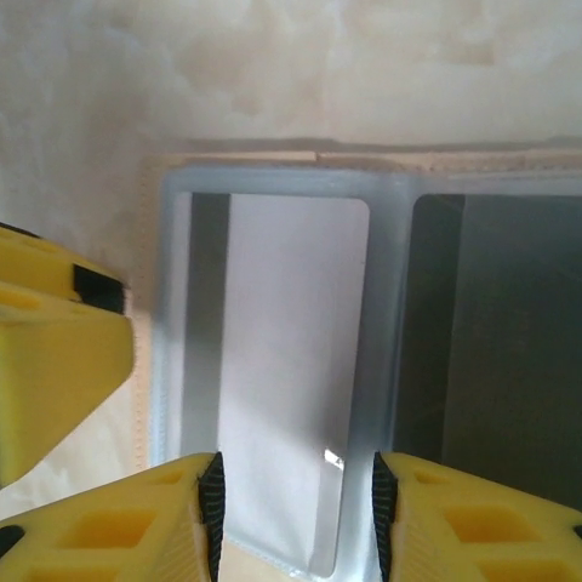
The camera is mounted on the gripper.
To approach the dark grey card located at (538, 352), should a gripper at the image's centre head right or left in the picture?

Right.

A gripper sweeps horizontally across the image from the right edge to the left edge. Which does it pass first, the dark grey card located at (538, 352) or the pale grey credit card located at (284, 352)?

The dark grey card.

